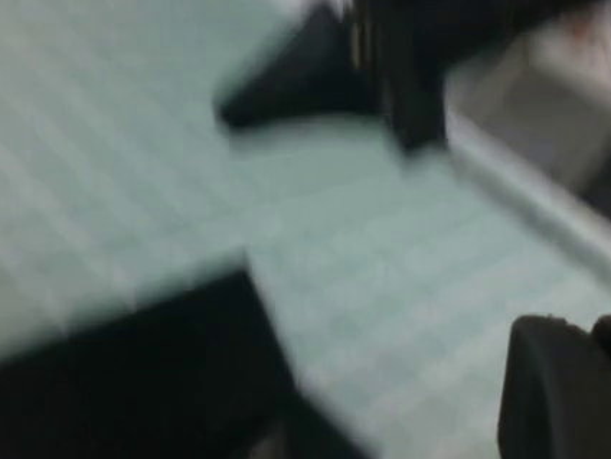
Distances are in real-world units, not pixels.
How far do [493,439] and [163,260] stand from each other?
0.718ft

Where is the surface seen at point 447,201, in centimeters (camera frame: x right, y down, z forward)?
(11.6, -2.3, 72.3)

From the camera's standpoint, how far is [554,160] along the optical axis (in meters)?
2.117

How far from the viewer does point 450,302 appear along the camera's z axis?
61.2 centimetres

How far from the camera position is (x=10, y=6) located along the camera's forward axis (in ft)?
2.228

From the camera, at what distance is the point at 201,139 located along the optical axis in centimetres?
64.3

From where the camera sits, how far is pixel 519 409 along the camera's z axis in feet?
0.341

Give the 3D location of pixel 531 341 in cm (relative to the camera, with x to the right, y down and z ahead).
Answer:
(2.6, 1.3, 10.5)

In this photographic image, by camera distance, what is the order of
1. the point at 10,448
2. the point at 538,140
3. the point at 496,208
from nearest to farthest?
the point at 10,448 < the point at 496,208 < the point at 538,140

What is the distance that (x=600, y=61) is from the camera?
1.314 metres

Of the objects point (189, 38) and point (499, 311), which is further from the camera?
point (189, 38)

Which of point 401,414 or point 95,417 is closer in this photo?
point 95,417

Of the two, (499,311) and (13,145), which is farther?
(499,311)

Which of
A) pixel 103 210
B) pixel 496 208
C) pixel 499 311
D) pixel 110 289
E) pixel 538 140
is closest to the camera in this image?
pixel 110 289

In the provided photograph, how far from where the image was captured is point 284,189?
2.087 feet

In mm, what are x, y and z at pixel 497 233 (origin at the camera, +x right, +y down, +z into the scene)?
(154, 3, 717)

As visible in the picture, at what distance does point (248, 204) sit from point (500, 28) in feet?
0.987

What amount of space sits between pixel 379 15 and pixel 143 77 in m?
0.383

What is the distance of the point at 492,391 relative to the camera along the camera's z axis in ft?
1.820

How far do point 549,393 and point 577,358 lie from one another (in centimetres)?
1.0

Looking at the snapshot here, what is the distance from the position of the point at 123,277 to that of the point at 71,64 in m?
0.232

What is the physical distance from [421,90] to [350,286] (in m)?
0.274

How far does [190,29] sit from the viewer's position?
783 millimetres
